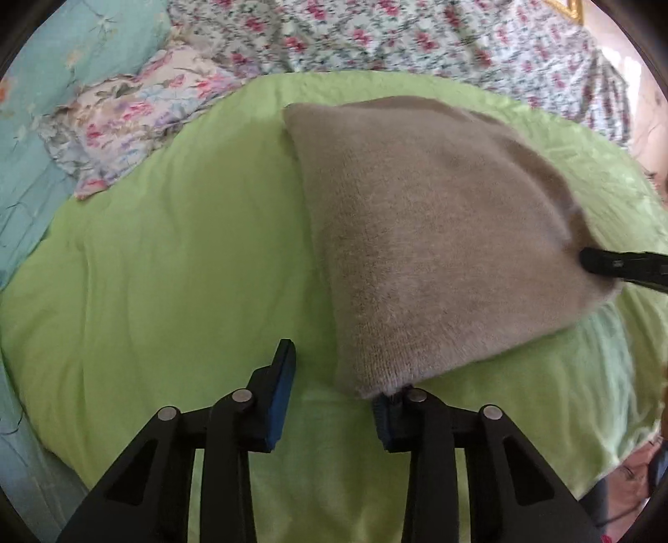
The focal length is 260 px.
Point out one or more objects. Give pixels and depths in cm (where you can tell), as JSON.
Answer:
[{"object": "floral bedding", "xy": [375, 38]}, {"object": "green sheet", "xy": [167, 250], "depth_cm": 18.4}, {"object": "knitted garment", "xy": [417, 234], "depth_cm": 11.0}]

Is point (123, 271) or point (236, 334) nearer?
point (236, 334)

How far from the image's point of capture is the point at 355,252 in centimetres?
11.1

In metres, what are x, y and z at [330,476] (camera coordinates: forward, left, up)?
(0.095, -0.001, -0.091)

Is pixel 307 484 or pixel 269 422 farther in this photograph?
pixel 307 484

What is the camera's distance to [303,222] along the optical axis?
0.610 ft

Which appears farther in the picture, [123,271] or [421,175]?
[123,271]

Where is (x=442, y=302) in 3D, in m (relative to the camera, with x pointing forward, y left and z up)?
(0.095, -0.045, -0.008)

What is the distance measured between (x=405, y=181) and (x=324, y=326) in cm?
8.9

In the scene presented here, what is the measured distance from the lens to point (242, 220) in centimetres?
19.5

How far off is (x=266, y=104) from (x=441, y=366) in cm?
45.5

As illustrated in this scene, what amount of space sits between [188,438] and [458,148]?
0.211 metres

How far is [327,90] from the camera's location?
0.372 metres

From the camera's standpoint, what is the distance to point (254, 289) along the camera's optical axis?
0.157 m

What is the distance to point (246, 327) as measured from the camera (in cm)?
14.2

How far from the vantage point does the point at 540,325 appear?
9.2 centimetres

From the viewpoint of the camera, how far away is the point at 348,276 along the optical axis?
0.109 metres

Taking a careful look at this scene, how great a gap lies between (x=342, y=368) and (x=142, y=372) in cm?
12.9
